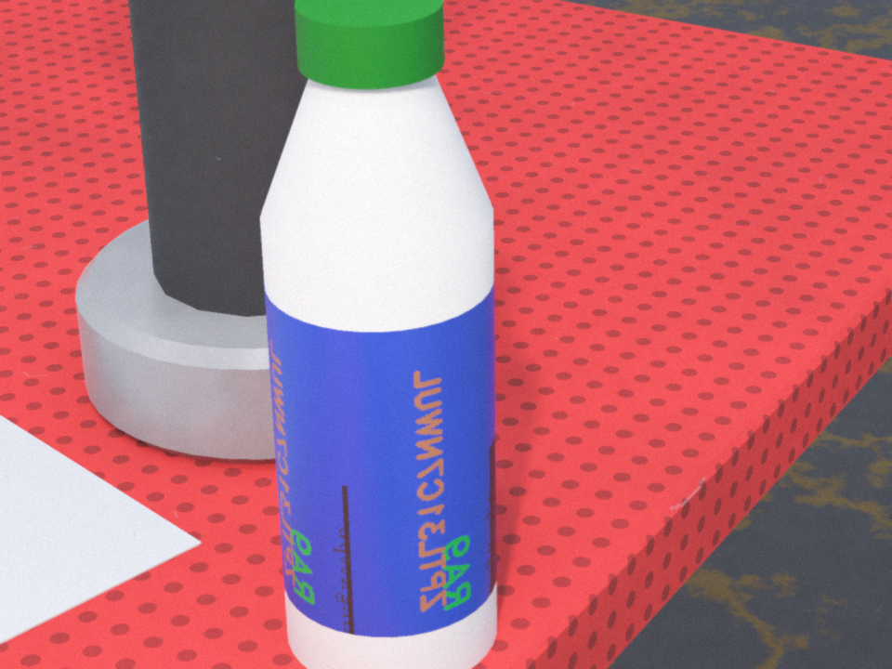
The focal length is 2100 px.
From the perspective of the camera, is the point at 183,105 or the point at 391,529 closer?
the point at 391,529

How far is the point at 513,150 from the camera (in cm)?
74.6

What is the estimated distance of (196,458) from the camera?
22.13 inches

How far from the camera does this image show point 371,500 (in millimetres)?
449

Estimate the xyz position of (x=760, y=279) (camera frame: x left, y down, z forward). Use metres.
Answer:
(-0.098, -0.017, 0.652)

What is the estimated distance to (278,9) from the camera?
522mm

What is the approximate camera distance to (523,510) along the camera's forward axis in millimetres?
538

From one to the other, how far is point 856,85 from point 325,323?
41.7 centimetres

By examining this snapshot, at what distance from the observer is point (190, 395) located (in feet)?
1.801

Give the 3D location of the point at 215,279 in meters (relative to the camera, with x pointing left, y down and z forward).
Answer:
(0.061, -0.015, 0.558)

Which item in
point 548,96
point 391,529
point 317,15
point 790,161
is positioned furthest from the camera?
point 548,96

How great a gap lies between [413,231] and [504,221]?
0.272 m

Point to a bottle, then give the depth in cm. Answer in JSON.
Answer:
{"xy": [382, 350], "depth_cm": 43.2}

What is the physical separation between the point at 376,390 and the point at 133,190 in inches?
12.06

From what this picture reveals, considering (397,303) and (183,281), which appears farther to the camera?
(183,281)

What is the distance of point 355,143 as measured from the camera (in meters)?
0.420

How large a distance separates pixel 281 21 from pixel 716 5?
297.0 cm

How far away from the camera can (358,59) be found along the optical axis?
0.412 meters
